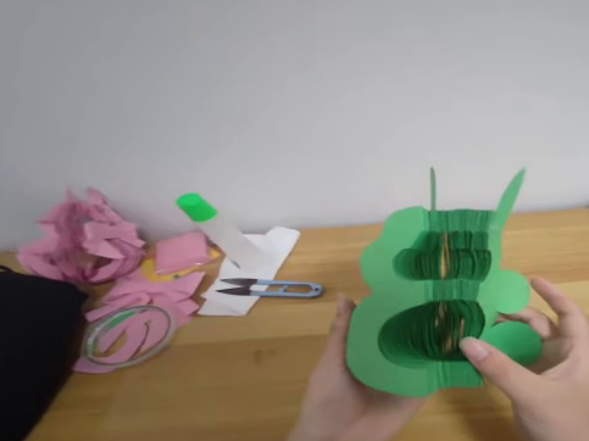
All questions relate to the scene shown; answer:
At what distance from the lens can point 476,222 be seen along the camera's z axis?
0.648ft

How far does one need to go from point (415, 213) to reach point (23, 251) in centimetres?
43.6

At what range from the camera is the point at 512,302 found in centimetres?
22.1

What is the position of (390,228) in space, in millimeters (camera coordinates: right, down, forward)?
(50, 5, 206)

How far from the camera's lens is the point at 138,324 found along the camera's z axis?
18.12 inches

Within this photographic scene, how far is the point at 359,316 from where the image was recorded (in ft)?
0.693

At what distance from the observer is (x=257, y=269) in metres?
0.466

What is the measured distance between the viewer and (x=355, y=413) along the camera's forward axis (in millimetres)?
203

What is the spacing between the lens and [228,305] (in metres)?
0.441

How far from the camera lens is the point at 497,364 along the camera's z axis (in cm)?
17.4

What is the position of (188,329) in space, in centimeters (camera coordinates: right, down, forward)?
(-10.1, 14.7, 43.4)

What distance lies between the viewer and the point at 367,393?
0.208 meters

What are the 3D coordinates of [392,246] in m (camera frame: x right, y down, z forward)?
(0.052, 0.018, 0.205)

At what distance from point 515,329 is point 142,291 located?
1.314 feet
